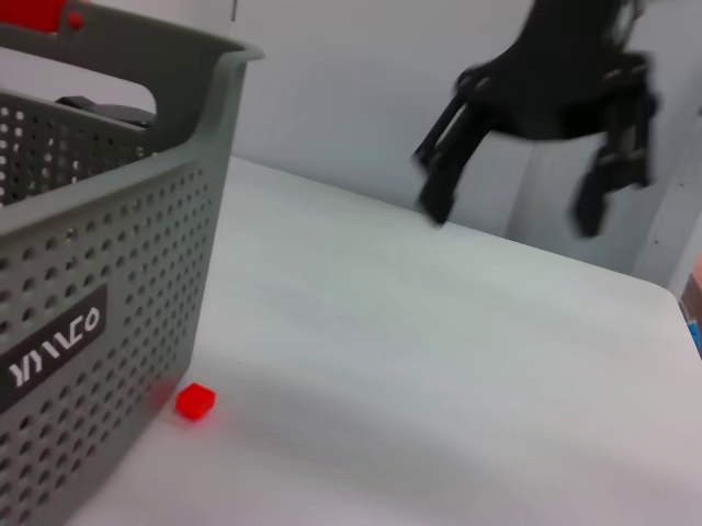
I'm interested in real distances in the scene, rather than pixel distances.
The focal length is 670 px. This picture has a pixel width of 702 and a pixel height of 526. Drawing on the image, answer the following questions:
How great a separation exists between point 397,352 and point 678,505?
0.649ft

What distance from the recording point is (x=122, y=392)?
290 millimetres

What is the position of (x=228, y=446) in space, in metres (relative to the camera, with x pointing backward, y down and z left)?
(-0.355, 0.095, 0.061)

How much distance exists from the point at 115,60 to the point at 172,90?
39mm

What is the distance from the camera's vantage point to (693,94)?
34.79 inches

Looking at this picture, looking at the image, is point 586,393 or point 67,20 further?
point 586,393

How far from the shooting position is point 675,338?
2.053ft

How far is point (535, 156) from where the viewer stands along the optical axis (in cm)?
81.8

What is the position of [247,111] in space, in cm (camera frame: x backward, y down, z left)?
(-85.8, -20.1, 12.4)

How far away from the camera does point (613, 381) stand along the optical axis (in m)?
0.518

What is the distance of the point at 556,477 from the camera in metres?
0.392

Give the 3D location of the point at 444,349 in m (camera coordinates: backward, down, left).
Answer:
(-0.506, 0.061, -0.076)

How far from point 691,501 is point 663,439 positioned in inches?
2.44

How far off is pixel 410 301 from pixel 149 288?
0.319m

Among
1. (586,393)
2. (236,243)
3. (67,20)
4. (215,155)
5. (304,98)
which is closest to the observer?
(215,155)

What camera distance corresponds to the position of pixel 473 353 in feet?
1.675

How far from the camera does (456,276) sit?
25.65 inches

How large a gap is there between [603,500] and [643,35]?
0.614 meters

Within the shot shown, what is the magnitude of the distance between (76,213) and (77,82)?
54.3 cm

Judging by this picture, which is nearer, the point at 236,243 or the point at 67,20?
the point at 67,20

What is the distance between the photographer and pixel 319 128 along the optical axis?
2.781ft

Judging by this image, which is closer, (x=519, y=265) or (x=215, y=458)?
(x=215, y=458)

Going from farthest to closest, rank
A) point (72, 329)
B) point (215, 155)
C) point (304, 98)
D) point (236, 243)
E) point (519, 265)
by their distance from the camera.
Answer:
point (304, 98)
point (519, 265)
point (236, 243)
point (215, 155)
point (72, 329)
